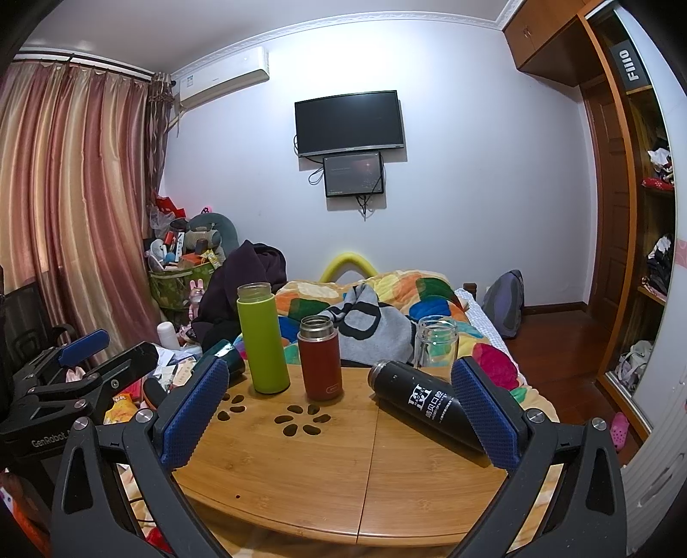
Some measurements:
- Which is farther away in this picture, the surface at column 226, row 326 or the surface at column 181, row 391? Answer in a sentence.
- For the surface at column 226, row 326 versus the surface at column 181, row 391, the deeper object is the surface at column 226, row 326.
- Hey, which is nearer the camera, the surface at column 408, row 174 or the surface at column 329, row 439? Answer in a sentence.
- Between the surface at column 408, row 174 and the surface at column 329, row 439, the lens is nearest to the surface at column 329, row 439.
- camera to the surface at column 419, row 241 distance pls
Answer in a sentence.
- In this image, the depth of the surface at column 419, row 241 is roughly 6.1 feet.
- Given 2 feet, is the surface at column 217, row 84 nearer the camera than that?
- no
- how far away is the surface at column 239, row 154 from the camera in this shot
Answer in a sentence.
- The surface at column 239, row 154 has a depth from the camera of 6.1 feet.
